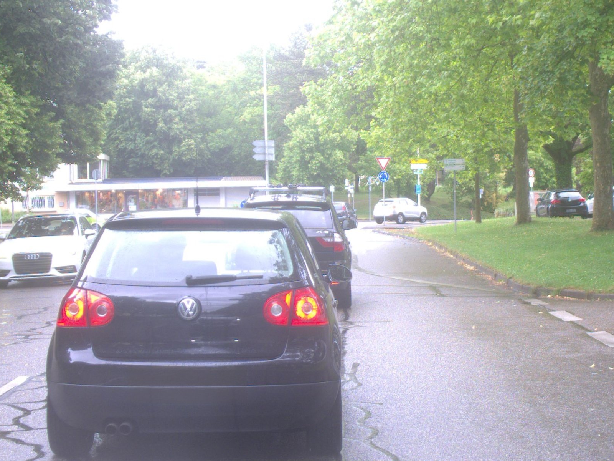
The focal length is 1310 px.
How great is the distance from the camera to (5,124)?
160 ft

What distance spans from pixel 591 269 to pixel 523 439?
15.7 m

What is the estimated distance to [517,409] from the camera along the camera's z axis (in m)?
9.82

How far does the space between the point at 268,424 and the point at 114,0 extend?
22981 millimetres

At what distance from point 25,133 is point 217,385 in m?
46.6

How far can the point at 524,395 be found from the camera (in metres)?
10.3

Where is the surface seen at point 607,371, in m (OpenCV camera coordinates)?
(2.73, 1.27, 11.92)

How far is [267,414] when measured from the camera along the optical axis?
23.4ft

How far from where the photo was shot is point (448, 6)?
35164 mm

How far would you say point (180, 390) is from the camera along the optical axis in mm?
7077

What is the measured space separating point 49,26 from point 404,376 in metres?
16.3

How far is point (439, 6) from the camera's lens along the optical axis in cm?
3437

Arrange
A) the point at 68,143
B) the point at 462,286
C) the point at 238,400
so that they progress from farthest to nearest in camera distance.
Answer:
the point at 68,143
the point at 462,286
the point at 238,400

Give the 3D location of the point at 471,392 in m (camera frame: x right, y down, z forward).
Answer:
(1.34, 1.30, 10.70)

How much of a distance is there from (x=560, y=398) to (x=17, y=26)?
2154 cm

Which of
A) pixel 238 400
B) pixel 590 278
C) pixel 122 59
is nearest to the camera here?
pixel 238 400

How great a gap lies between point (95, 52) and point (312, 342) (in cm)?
2058

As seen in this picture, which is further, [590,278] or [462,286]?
[462,286]

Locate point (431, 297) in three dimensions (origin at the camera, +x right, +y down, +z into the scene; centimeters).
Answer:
(200, 107, 2107)

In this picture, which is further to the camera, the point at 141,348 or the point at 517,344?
the point at 517,344

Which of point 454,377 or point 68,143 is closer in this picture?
point 454,377

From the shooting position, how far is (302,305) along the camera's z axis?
726 centimetres

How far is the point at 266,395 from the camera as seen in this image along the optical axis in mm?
7119
